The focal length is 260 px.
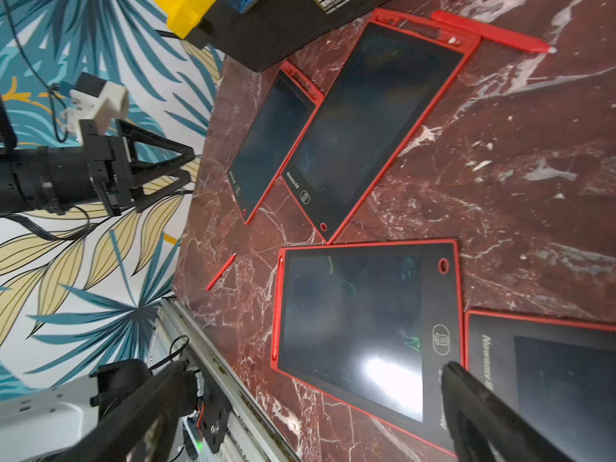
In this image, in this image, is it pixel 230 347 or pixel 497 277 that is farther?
pixel 230 347

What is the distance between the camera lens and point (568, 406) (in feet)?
0.486

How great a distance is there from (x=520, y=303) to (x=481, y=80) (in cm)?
16.3

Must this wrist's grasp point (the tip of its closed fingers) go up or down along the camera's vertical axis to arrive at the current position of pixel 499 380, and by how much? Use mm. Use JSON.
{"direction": "down", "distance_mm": 42}

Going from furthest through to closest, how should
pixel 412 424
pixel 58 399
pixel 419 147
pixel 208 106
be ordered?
pixel 208 106, pixel 58 399, pixel 419 147, pixel 412 424

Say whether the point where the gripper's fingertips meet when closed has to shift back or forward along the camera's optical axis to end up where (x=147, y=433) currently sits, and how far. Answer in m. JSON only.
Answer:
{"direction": "back", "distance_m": 0.017}

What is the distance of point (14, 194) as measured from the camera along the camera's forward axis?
238 mm

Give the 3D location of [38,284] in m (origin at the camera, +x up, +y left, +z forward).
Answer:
(-0.100, 0.540, 0.524)

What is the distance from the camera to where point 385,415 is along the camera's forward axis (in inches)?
8.75

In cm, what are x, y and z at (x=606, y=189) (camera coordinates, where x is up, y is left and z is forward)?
(2.3, -17.6, 15.1)

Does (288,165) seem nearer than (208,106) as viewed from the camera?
Yes

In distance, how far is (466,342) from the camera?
0.188 metres

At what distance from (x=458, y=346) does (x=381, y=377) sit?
73 millimetres

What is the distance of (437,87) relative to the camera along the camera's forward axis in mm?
230

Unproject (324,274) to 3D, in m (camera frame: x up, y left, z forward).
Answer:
(-0.046, -0.018, 0.295)

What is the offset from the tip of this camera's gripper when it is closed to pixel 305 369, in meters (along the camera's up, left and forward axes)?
(-0.096, 0.005, 0.199)

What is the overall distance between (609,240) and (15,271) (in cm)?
81.5

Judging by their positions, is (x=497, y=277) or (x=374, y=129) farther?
(x=374, y=129)

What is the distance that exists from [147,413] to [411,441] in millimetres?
212

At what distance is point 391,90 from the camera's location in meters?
0.267

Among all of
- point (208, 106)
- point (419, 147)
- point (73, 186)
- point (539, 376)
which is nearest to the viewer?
point (539, 376)

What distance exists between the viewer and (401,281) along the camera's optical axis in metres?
0.229

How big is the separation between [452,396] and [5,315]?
0.758 m

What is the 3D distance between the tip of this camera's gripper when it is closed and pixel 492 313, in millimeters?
151

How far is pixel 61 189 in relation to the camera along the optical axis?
0.836ft

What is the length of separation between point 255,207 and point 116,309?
475 mm

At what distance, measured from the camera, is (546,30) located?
0.596 ft
